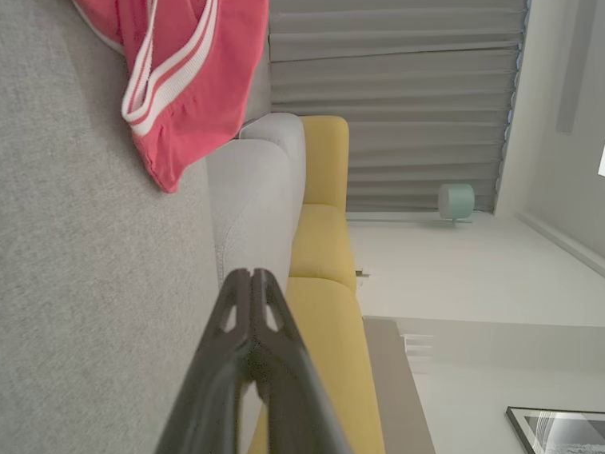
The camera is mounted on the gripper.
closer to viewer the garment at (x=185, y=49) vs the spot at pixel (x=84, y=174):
the spot at pixel (x=84, y=174)
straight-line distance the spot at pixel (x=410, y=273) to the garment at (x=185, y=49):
8.4 ft
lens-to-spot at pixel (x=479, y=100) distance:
11.5 ft
